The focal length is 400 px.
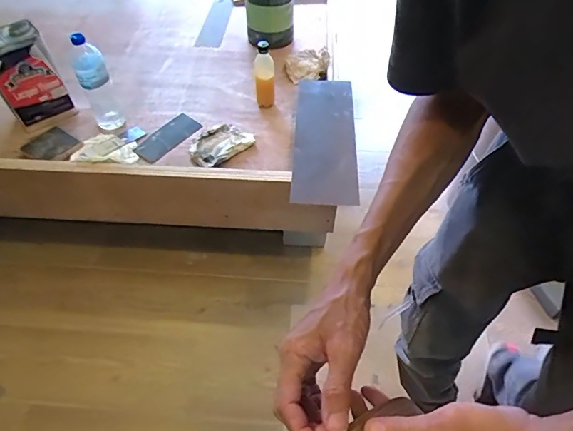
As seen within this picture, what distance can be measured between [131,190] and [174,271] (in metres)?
0.340

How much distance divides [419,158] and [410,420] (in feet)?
0.761

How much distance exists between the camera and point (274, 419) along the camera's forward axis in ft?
3.322

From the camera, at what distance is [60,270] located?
1.251 metres

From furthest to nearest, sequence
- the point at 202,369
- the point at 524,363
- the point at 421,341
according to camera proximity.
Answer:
the point at 202,369, the point at 524,363, the point at 421,341

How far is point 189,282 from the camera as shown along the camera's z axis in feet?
4.039

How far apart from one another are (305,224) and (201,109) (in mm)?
453

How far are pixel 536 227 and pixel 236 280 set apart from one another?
36.25 inches

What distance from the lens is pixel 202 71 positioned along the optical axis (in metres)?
1.273

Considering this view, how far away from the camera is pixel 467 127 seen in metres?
0.412

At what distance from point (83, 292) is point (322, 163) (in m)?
0.824

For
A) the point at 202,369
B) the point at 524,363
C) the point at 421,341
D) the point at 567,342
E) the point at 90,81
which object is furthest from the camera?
the point at 202,369

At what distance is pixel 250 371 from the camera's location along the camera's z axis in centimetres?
110.3

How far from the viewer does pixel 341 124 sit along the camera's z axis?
1.104 meters

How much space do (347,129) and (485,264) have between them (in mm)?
656

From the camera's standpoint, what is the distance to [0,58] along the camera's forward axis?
2.979 feet

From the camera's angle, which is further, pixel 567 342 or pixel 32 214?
pixel 32 214

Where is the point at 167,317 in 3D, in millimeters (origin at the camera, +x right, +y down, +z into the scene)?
(-346, 296, 1159)

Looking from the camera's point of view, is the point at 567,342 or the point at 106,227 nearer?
the point at 567,342

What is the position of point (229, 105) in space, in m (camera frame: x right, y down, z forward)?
(-0.171, -0.327, 1.195)

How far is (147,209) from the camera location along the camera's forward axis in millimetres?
1074

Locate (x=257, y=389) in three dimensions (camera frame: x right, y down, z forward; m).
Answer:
(-0.078, 0.467, 1.077)

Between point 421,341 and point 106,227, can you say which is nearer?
point 421,341
